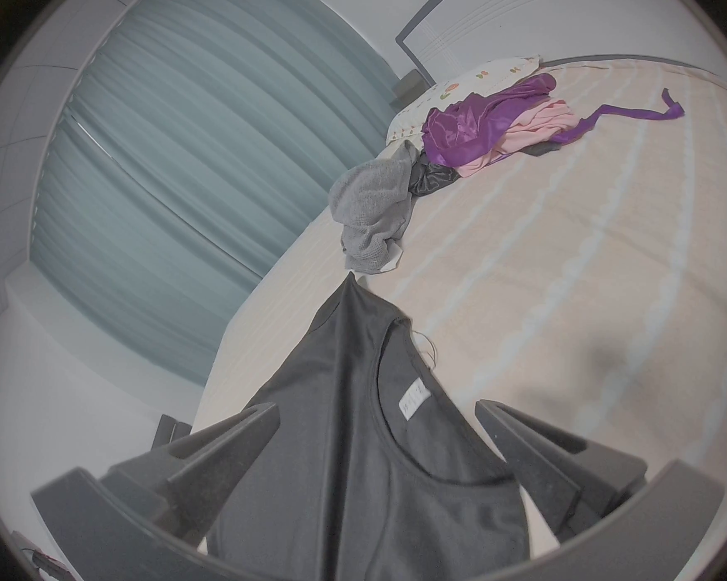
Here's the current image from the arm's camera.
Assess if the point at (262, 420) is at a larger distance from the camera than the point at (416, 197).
No.
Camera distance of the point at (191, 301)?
About 1.493 m.
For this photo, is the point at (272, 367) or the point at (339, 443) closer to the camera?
The point at (339, 443).
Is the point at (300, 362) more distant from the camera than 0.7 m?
No.
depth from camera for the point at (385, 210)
About 0.353 m.
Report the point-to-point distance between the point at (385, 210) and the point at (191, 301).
About 1.859 m.
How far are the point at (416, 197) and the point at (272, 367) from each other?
About 0.453 m.
